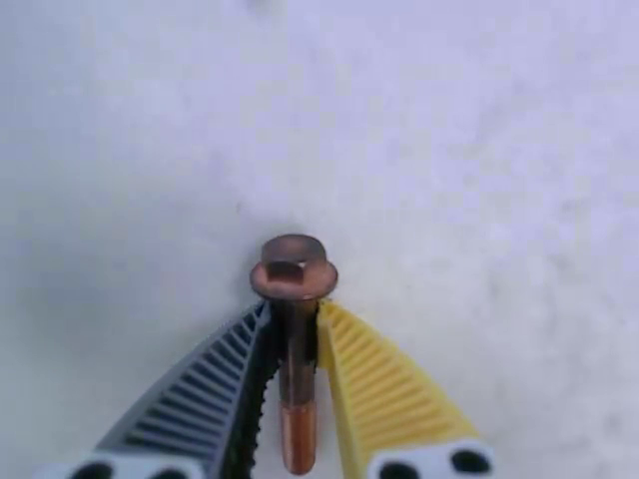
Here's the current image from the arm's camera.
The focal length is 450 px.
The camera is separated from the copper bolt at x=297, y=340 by 0.12 m.
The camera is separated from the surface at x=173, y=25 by 0.11 m.
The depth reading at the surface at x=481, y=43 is 0.11 m.
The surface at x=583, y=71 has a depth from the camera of 0.11 m.
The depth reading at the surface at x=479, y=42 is 0.11 m.
